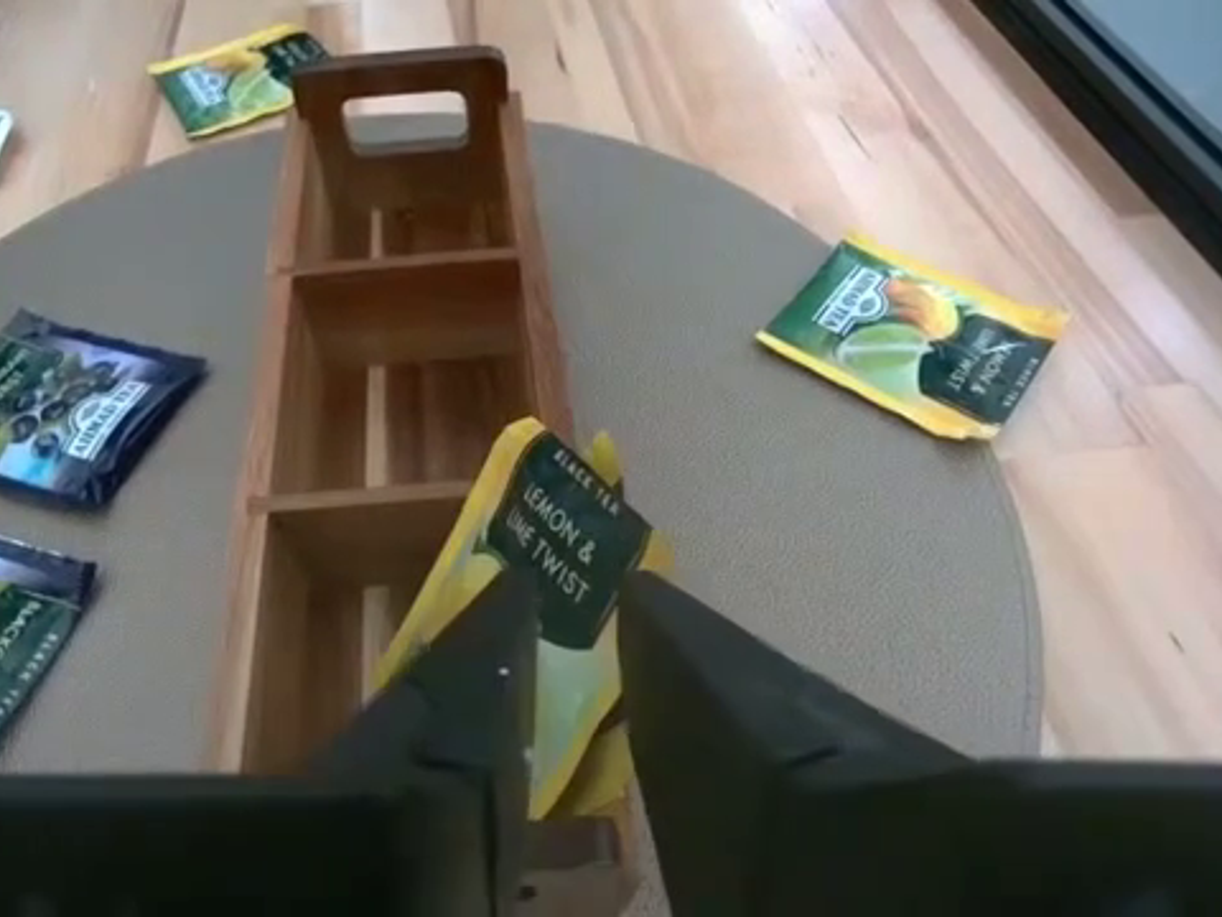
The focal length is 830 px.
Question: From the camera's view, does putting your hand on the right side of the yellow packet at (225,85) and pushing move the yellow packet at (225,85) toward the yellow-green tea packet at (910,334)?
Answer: No

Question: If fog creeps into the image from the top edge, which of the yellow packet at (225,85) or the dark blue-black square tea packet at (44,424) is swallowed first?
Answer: The yellow packet

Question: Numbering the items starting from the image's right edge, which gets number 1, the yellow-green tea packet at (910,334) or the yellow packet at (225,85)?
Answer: The yellow-green tea packet

